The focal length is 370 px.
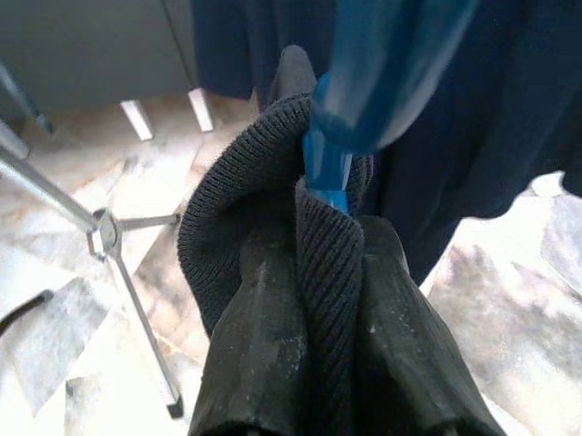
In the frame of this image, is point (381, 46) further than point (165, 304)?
No

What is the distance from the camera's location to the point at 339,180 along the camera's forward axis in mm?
70

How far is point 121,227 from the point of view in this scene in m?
0.65

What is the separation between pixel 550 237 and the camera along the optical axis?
31.91 inches

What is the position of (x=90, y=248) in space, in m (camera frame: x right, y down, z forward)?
(-0.292, 0.045, 0.536)

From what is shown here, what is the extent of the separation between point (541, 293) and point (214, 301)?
2.750ft

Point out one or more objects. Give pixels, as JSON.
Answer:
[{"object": "blue hanger", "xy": [326, 166]}]

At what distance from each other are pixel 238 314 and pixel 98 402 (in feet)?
2.67

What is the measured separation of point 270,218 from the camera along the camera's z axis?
0.09 meters

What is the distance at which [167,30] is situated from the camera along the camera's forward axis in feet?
2.48

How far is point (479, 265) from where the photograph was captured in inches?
31.01

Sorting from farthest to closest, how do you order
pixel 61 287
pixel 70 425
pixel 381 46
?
pixel 61 287
pixel 70 425
pixel 381 46

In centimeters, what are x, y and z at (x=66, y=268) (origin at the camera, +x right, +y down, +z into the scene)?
(-53.4, 12.0, 87.4)

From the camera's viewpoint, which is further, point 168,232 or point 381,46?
point 168,232

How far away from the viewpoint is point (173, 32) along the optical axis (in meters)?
0.76

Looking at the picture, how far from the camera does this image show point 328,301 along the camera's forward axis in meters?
0.06

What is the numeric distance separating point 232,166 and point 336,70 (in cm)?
3.1

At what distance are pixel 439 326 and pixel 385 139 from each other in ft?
0.11
